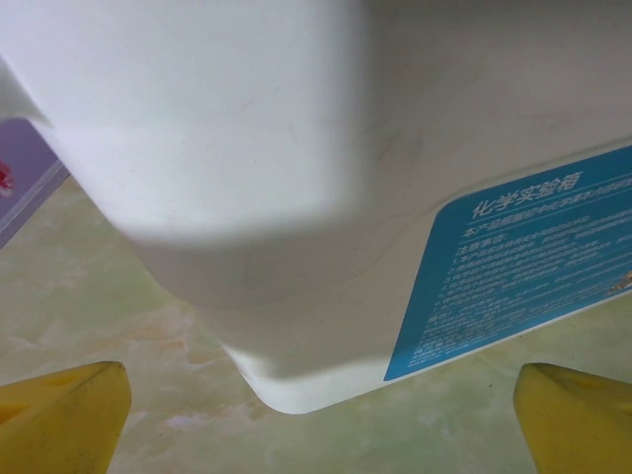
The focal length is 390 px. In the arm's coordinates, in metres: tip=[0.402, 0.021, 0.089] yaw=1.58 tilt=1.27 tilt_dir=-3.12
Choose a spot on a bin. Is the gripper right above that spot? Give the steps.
Bin: pixel (296, 197)
Going straight down, the gripper lands at: (320, 358)
Error right in the picture ≈ -0.002 m
Error up in the picture ≈ 0.002 m
Picture right, in the arm's axes = (cos(yaw), sin(yaw)) = (cos(1.58), sin(1.58)) = (-0.009, 1.000)
Picture up, in the arm's axes = (-sin(yaw), cos(yaw)) = (-1.000, -0.009)
Move = error right × picture right + error up × picture up = -0.002 × (-0.009, 1.000) + 0.002 × (-1.000, -0.009) = (-0.002, -0.002) m
Goal = tip + move = (0.402, 0.021) + (-0.002, -0.002) = (0.400, 0.019) m
Length of the move = √((-0.002)² + (-0.002)²) = 0.003 m
Lined up (within 0.02 m)? 0.003 < 0.02, so yes
